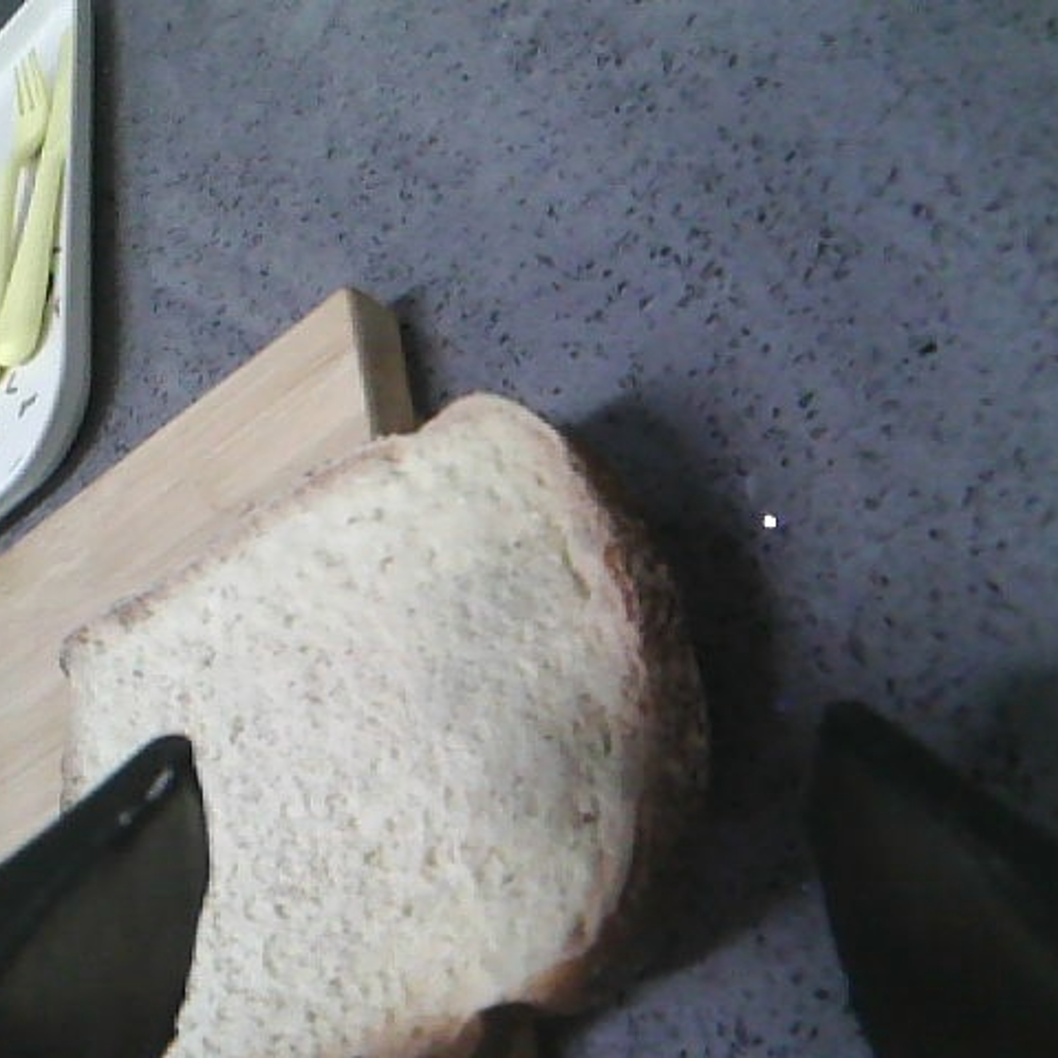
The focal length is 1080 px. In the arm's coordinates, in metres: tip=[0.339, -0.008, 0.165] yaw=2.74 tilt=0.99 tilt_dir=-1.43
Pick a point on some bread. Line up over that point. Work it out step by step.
Bread: at (395, 706)
Where the gripper would land: (693, 838)
Gap right in the picture ≈ -0.049 m
Gap up in the picture ≈ 0.025 m
Picture right, in the arm's axes = (cos(yaw), sin(yaw)) = (cos(2.74), sin(2.74)) = (-0.920, 0.391)
Picture up, in the arm's axes = (-sin(yaw), cos(yaw)) = (-0.391, -0.920)
Move = gap right * picture right + gap up * picture up = -0.049 * (-0.920, 0.391) + 0.025 * (-0.391, -0.920) = (0.035, -0.042) m
Goal = tip + move = (0.339, -0.008) + (0.035, -0.042) = (0.374, -0.050) m
Distance to move = sqrt(0.035^2 + (-0.042)^2) = 0.055 m
Lined up already (within 0.02 m)? 0.055 >= 0.02, so no
